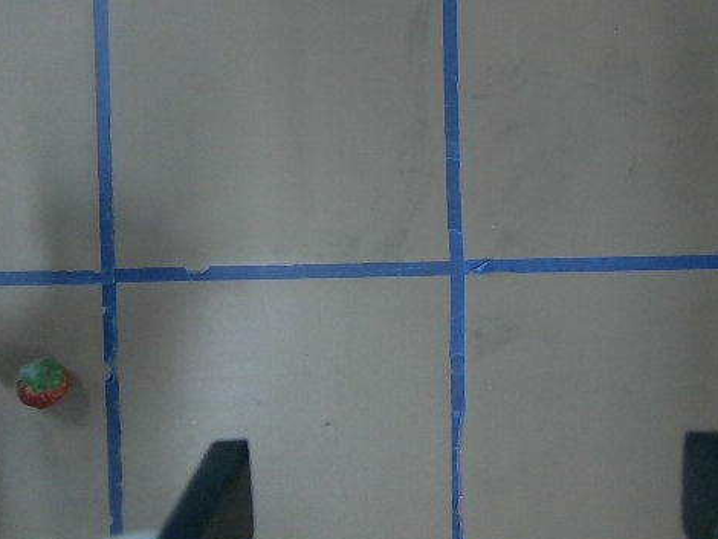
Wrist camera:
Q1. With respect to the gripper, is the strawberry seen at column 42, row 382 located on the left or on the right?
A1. left

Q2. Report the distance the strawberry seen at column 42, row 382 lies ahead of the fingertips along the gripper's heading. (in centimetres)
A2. 29.9

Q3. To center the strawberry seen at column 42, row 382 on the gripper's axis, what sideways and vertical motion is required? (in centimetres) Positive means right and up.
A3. (-25.9, -9.7)

